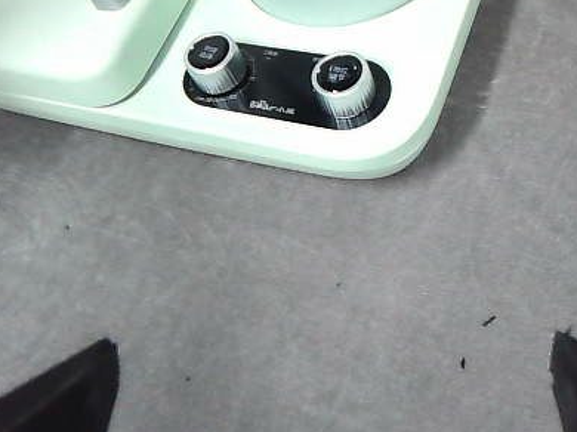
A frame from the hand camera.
Measured only along the gripper's pointing direction, how far away from the fingertips is the lid at pixel [64, 12]? A rough figure will do. Say it as you would aloud.
thirty-three centimetres

How far does the lid at pixel [64, 12] sit to either side of the jaws? A rough figure will do. Say it as you would aloud.
left: seventeen centimetres

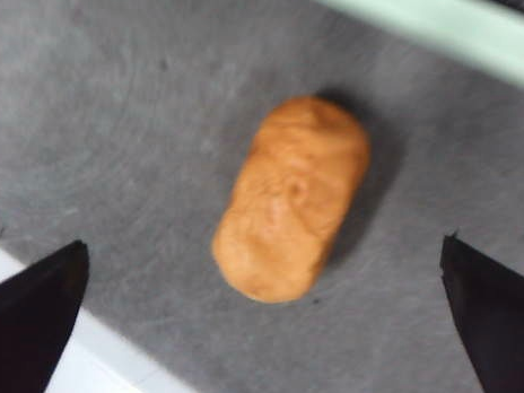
Measured only along the gripper's pointing direction, how far away from the fingertips is the orange-brown potato? A rough figure will do. Say it as you would aloud.
nine centimetres

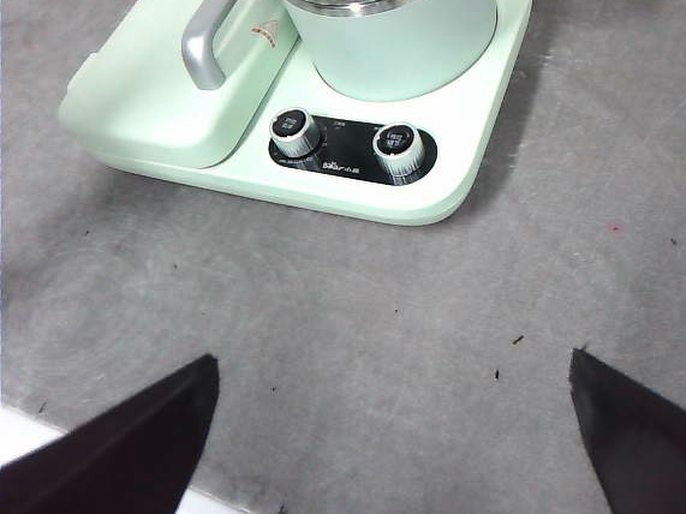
Measured only along the gripper's pointing direction, how far away from the fingertips is the lid at pixel [135, 105]? A rough figure will do. Say it as you would aloud.
thirty-three centimetres

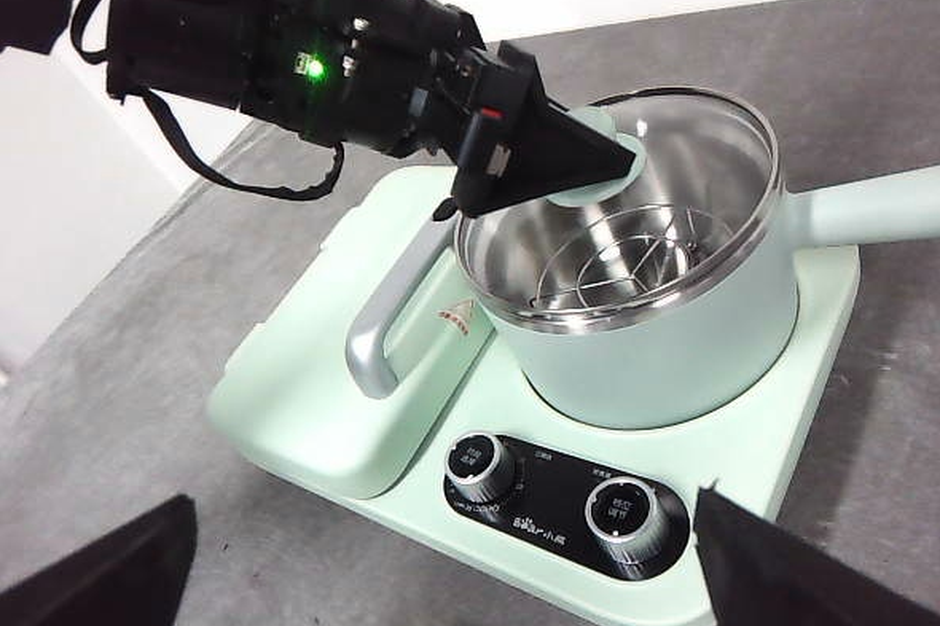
Measured only along the gripper's pointing direction, how far away from the fingertips is the knob at pixel [480, 464]? A rough figure will do. Say it as you would aloud.
twenty-two centimetres

